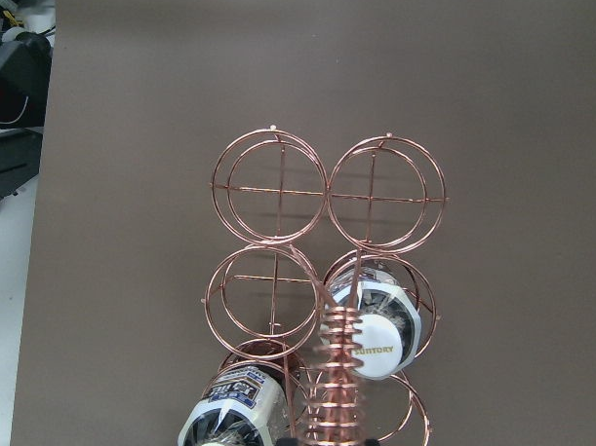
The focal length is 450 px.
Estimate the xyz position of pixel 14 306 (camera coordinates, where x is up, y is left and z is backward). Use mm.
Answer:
(-110, 374, -595)

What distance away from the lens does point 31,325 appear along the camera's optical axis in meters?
0.49

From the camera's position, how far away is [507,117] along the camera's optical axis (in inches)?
18.45

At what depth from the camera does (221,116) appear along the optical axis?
1.596 ft

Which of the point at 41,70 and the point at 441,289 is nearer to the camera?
the point at 441,289

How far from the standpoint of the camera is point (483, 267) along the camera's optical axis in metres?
0.47

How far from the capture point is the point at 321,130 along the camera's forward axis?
1.574 feet

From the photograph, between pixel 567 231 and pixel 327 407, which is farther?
pixel 567 231

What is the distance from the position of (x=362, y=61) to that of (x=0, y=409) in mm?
631

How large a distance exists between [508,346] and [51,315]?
1.588ft

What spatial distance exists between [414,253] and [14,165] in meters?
0.46

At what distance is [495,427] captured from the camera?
0.46 m

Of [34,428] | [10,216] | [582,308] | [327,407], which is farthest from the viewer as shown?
[10,216]

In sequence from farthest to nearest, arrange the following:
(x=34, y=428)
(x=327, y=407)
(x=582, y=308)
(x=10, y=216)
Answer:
(x=10, y=216), (x=34, y=428), (x=582, y=308), (x=327, y=407)

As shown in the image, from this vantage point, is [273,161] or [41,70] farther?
[41,70]

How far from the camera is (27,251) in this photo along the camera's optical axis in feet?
1.95

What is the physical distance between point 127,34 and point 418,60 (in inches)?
12.42

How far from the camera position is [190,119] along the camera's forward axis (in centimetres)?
48.8

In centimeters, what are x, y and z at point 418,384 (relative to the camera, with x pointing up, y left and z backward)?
(-16.6, -12.4, -46.7)

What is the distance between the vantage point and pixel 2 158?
49.0cm

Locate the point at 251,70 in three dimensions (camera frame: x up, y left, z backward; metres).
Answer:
(0.164, 0.050, -0.486)

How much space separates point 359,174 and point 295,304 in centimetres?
15.2

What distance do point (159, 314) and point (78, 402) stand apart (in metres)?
0.13
